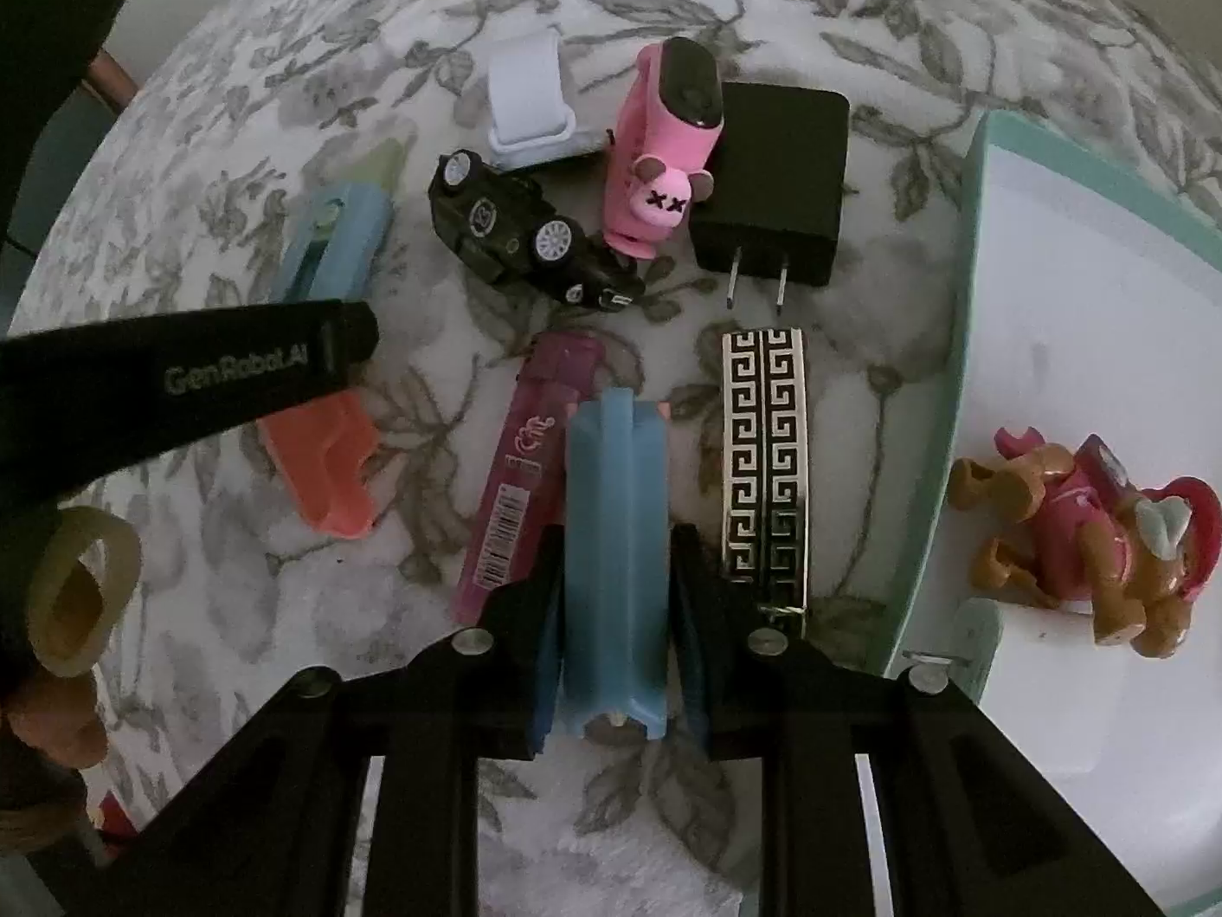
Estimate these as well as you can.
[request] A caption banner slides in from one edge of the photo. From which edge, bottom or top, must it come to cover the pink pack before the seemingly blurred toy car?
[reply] bottom
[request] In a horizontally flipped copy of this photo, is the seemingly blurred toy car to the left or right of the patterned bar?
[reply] right
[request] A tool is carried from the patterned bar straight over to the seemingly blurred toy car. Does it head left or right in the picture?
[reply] left
